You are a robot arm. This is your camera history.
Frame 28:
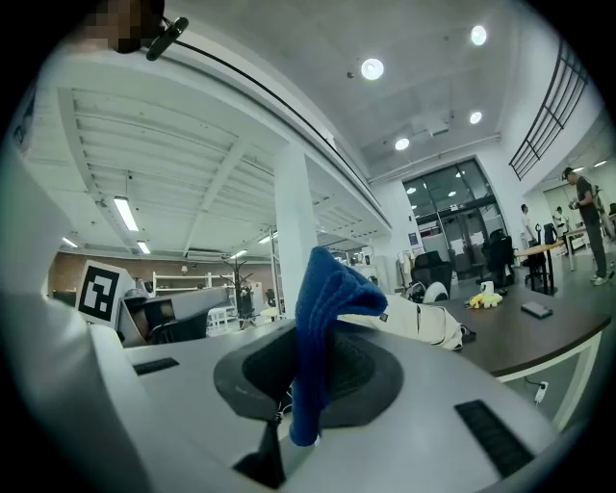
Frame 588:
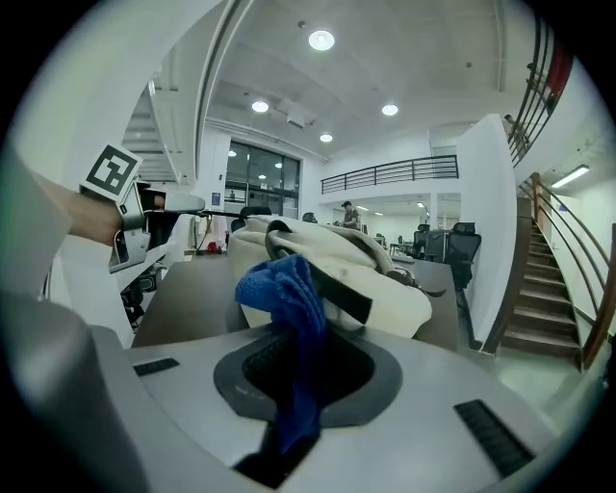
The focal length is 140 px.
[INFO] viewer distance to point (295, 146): 19.2 ft
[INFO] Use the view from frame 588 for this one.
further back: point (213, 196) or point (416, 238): point (213, 196)
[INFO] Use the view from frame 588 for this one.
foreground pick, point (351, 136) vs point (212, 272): point (212, 272)
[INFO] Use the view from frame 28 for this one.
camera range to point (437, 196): 14.6 ft
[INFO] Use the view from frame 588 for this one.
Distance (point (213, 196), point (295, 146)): 13.7 ft
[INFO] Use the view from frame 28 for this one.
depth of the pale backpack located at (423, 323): 1.4 ft
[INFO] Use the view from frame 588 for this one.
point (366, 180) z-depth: 18.2 ft
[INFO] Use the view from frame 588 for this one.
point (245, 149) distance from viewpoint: 16.3 ft
